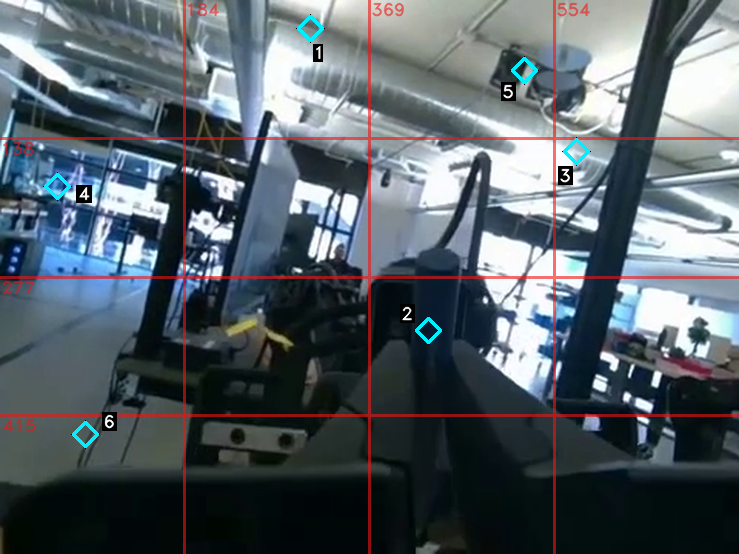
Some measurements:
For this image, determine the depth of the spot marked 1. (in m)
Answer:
3.81 metres.
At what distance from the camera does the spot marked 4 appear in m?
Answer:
5.02 metres.
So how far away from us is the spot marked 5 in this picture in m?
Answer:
3.56 metres.
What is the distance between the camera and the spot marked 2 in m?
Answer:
0.09 metres.
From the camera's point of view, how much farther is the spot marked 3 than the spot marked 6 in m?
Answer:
1.44 metres.
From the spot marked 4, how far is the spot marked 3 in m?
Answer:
4.91 metres.
